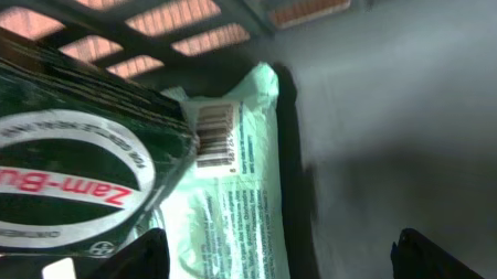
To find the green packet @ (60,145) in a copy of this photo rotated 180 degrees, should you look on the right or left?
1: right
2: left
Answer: 1
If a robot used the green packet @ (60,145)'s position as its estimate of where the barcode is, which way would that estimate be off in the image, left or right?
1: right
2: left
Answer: 2
